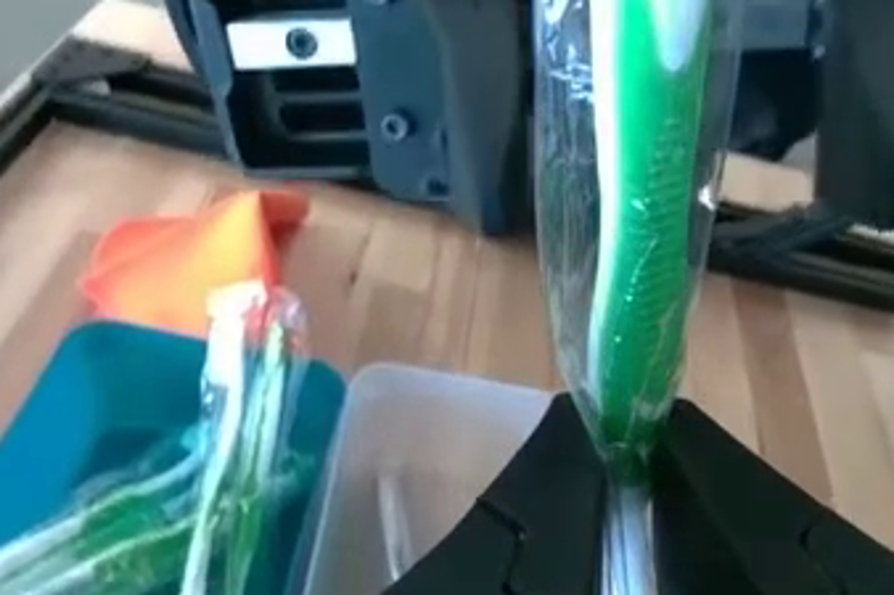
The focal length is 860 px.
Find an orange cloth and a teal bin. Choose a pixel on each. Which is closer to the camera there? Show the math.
Orange cloth: pixel (165, 257), depth ≈ 45.4 cm
Teal bin: pixel (112, 400), depth ≈ 40.7 cm
Compare the depths: 40.7 < 45.4
Closer to the camera: teal bin
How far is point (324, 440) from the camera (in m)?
0.399
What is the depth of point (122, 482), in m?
0.346
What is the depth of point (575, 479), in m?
0.081
